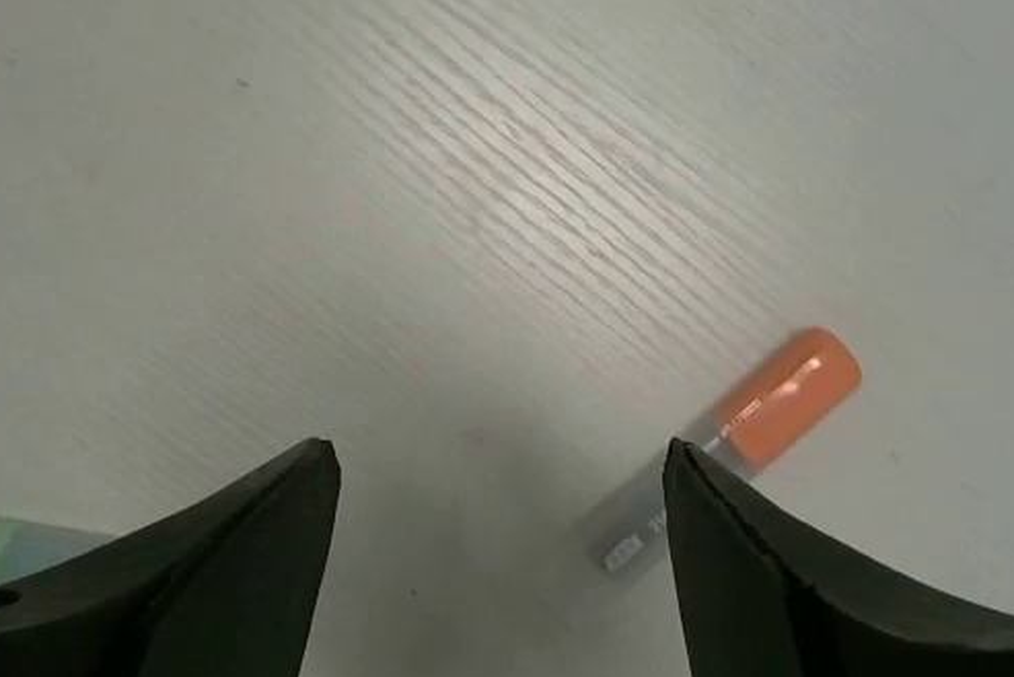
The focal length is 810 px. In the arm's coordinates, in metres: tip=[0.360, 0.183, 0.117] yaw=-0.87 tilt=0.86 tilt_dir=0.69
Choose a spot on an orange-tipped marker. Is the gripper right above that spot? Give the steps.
Orange-tipped marker: pixel (809, 377)
Spot straight below the gripper: (509, 415)
Gap right in the picture ≈ 0.090 m
Gap up in the picture ≈ 0.013 m
Picture right, in the arm's axes = (cos(yaw), sin(yaw)) = (cos(-0.87), sin(-0.87)) = (0.645, -0.764)
Picture up, in the arm's axes = (-sin(yaw), cos(yaw)) = (0.764, 0.645)
Move = gap right · picture right + gap up · picture up = 0.090 · (0.645, -0.764) + 0.013 · (0.764, 0.645) = (0.068, -0.060) m
Goal = tip + move = (0.360, 0.183) + (0.068, -0.060) = (0.428, 0.123) m
Distance to move = √(0.068² + (-0.060)²) = 0.091 m
Lined up (within 0.02 m)? 0.091 ≥ 0.02, so no
